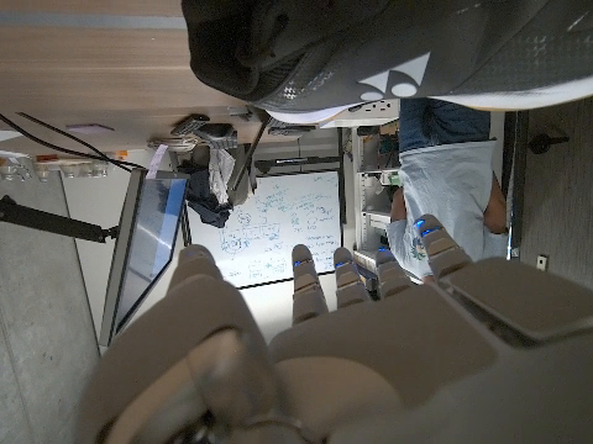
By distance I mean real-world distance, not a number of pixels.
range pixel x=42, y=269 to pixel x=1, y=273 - 11.7 inches
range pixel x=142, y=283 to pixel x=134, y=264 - 5.9 inches
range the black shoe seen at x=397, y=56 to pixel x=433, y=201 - 51.0 inches
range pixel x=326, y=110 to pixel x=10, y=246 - 76.5 inches
